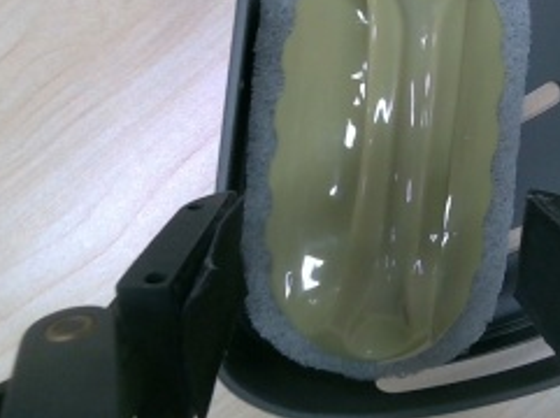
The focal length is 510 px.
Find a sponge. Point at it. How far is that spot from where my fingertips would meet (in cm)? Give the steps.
Where the fingertips would meet: at (375, 228), depth ≈ 11.4 cm
Sponge: at (352, 351), depth ≈ 13.8 cm
Ahead = object depth - fingertip depth = 13.8 - 11.4 = 2.4 cm
Right of the fingertips ≈ -0.4 cm
Down from the fingertips ≈ 3.5 cm
Total distance = √(ahead² + right² + down²) = √(2.4² + (-0.4)² + 3.5²) = 4.3 cm
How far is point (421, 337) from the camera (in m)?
0.138
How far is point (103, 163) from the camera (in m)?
0.167
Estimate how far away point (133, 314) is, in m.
0.068
